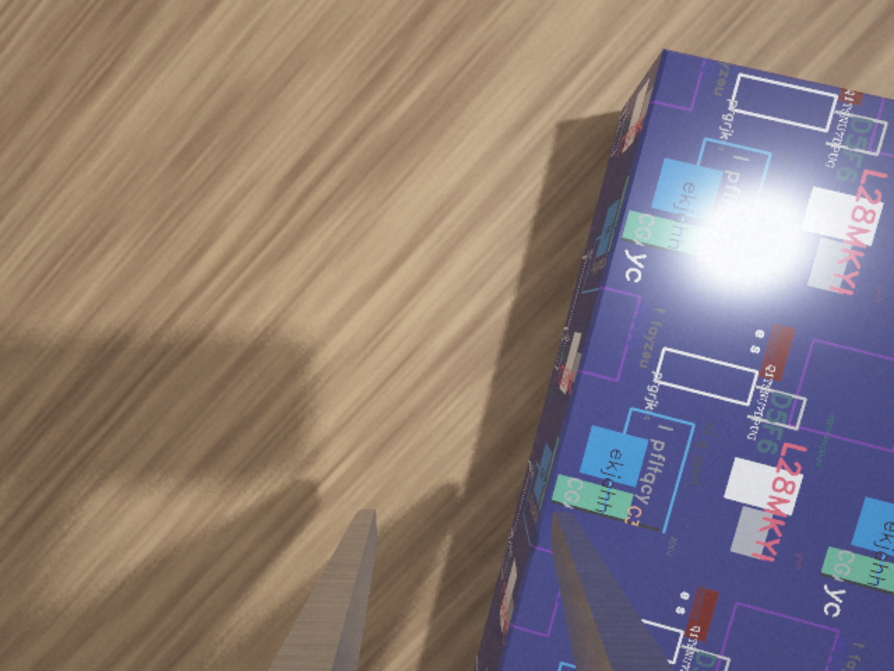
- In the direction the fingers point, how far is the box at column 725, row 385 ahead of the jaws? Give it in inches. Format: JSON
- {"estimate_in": 0.5}
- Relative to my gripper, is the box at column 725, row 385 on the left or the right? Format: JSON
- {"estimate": "right"}
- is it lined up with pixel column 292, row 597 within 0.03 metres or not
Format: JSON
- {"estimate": false}
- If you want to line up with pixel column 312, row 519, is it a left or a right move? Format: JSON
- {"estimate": "left"}
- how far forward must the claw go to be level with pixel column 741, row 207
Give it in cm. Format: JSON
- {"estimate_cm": 2.2}
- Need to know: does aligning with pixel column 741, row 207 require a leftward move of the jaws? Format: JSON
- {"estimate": false}
